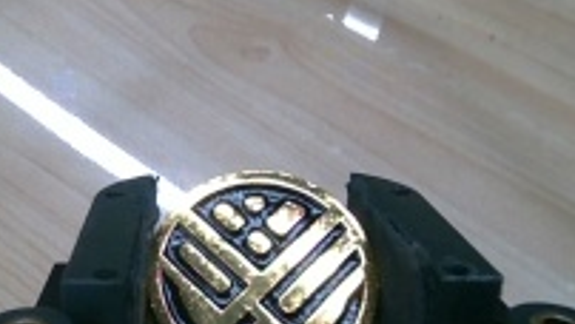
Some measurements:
Input: Less than 0.12 m from the camera: is that where the spot at column 58, row 52 is?
Output: No
Input: Distance, the spot at column 425, row 109 to the spot at column 175, row 243, in metres?
Output: It's about 0.134 m.
Input: Is the spot at column 263, row 52 located more distant from the camera compared to the spot at column 345, row 271?
Output: Yes
Input: checking depth order, the spot at column 15, row 95 or the spot at column 175, row 243 nearer the camera?
Output: The nearer one is the spot at column 175, row 243.
Input: What's the depth of the spot at column 425, row 109 in this frame, in metres?
Output: 0.197 m, roughly.
